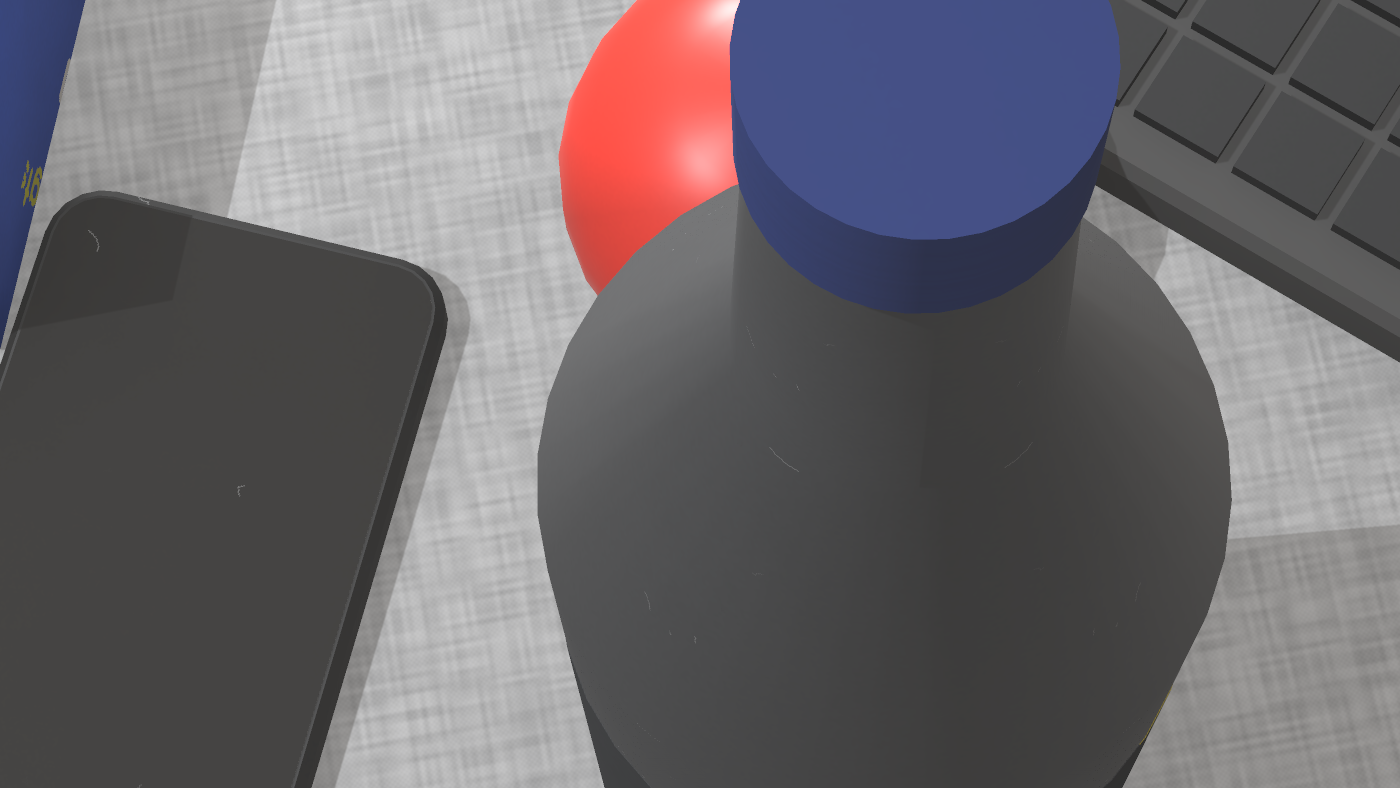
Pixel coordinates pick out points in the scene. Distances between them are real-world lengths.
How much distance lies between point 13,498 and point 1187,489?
262 millimetres

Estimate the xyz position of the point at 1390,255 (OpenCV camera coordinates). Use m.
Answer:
(0.114, -0.023, 0.552)

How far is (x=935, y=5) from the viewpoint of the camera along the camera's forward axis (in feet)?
0.849

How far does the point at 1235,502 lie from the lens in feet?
1.830

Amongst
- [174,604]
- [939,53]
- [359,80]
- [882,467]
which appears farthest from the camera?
[359,80]

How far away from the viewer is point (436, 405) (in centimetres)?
56.6

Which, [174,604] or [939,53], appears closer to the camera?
[939,53]

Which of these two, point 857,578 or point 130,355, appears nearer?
point 857,578

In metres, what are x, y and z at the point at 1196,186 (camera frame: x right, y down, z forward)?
(0.083, -0.035, 0.560)

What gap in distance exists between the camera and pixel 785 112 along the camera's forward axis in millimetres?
256

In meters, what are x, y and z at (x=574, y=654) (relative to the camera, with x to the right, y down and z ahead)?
(-0.014, 0.030, 0.381)

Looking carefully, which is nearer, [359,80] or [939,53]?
[939,53]

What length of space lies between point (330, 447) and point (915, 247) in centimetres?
31.2

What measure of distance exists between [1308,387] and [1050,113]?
1.042 feet

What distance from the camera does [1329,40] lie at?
0.564 metres

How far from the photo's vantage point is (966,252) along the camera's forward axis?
257 millimetres

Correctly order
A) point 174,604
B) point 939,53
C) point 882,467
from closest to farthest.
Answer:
point 939,53, point 882,467, point 174,604

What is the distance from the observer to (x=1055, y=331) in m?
0.296

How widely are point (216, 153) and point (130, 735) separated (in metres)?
0.105

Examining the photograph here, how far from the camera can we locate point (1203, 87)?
0.562 m

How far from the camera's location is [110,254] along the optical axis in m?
0.567

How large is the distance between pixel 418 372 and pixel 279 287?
2.8 centimetres

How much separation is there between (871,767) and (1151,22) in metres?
0.247
